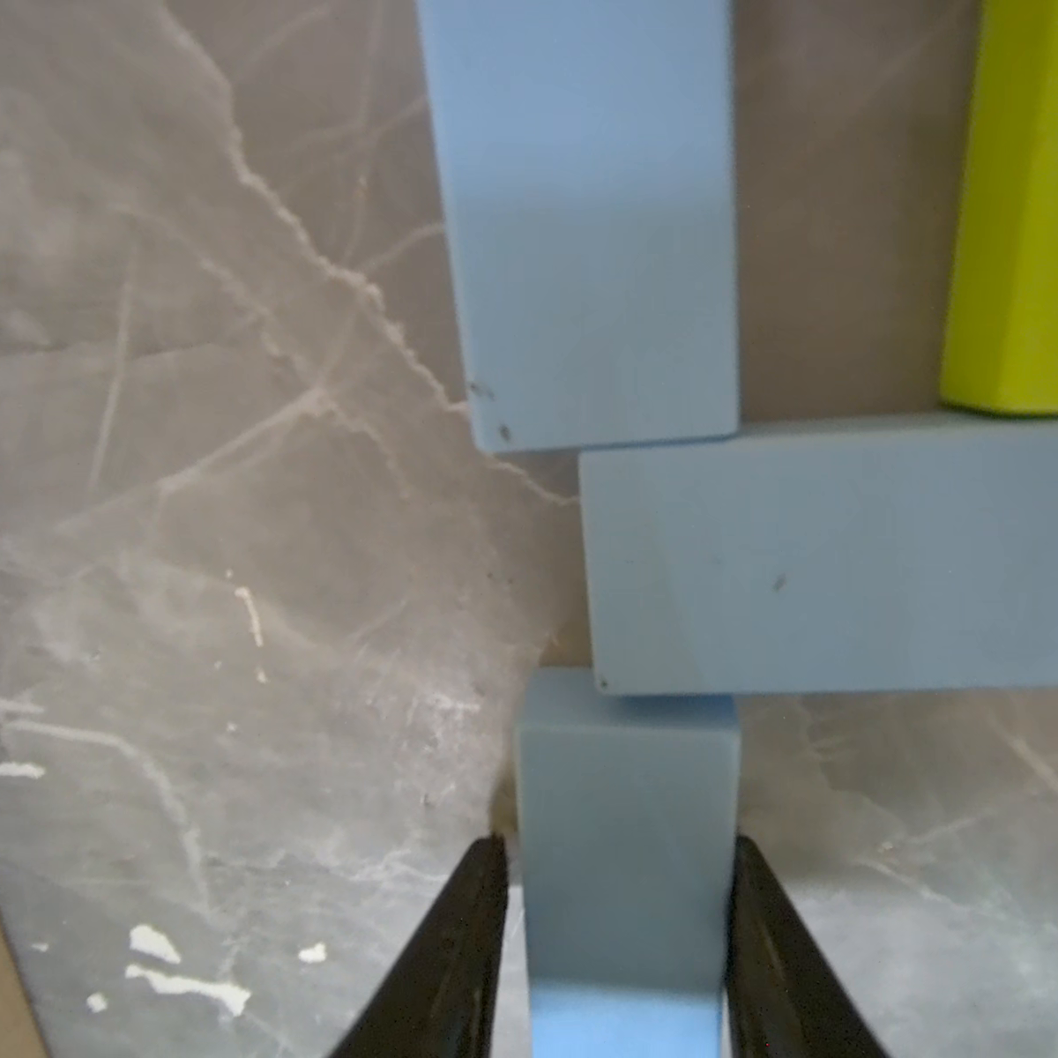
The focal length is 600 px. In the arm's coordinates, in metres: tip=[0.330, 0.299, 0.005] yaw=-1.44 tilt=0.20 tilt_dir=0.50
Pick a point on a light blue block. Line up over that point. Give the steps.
Light blue block: at (629, 824)
Going straight down, the gripper lands at: (602, 872)
Error right in the image ≈ 0.005 m
Error up in the image ≈ 0.020 m
Image right, in the arm's axes = (cos(yaw), sin(yaw)) = (cos(-1.44), sin(-1.44)) = (0.130, -0.991)
Image up, in the arm's axes = (-sin(yaw), cos(yaw)) = (0.991, 0.130)
Move = error right × image right + error up × image up = 0.005 × (0.130, -0.991) + 0.020 × (0.991, 0.130) = (0.020, -0.002) m
New position = tip + move = (0.330, 0.299) + (0.020, -0.002) = (0.350, 0.297) m
Distance to move = √(0.020² + (-0.002)²) = 0.02010 m
Lined up to begin with (within 0.02 m)? 0.02010 ≥ 0.02, so no
